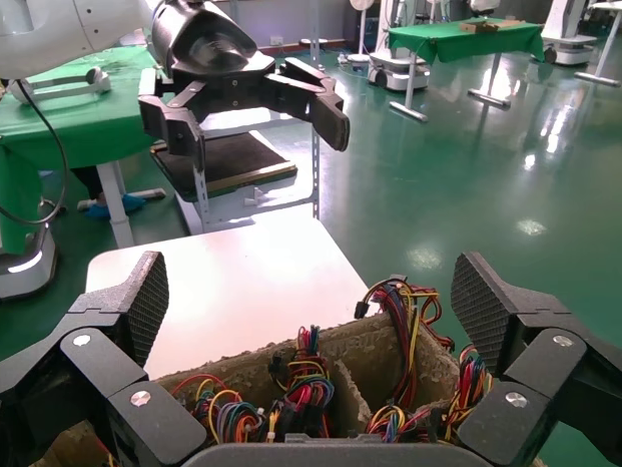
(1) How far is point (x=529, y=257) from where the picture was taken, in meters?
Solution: roughly 2.134 meters
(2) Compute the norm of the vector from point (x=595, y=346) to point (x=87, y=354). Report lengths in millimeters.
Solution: roughly 111 millimeters
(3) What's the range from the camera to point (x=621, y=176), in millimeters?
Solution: roughly 2836 millimeters
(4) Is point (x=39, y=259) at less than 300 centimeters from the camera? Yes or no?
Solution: yes
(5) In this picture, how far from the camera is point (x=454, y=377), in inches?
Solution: roughly 15.8 inches
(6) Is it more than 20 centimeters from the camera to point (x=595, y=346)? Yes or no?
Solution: no
